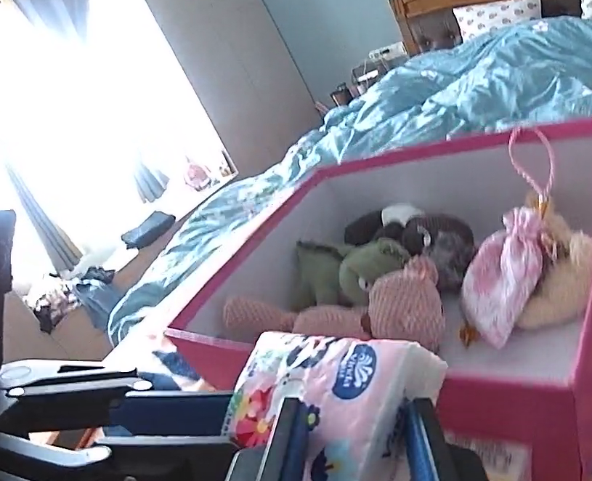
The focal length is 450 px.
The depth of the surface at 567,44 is 1.24 m.
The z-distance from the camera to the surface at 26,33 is 2.16 m.
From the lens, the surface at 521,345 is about 0.27 m away.
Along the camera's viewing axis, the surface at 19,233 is 2.18 m out.
